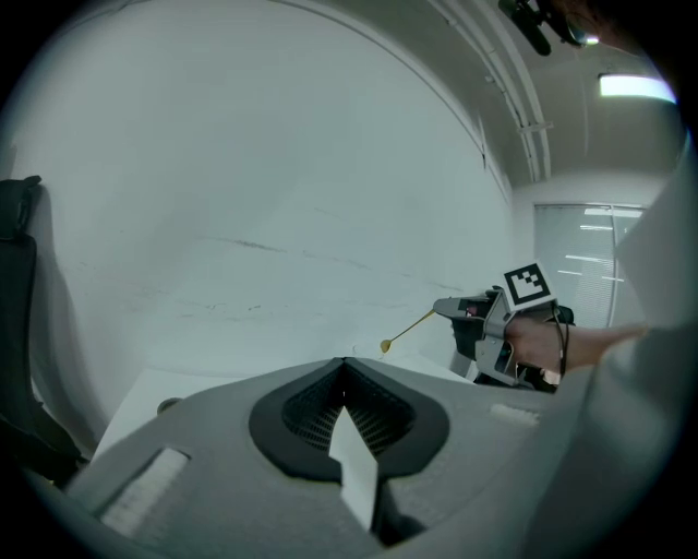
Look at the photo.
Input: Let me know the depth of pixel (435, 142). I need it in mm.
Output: 579 mm
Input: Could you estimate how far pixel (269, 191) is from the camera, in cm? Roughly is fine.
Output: 32 cm
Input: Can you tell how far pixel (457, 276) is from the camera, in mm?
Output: 755 mm
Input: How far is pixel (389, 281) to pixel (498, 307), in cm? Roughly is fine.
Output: 35 cm
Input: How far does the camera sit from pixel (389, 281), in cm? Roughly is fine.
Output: 52 cm
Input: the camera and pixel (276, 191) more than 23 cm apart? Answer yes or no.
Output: Yes
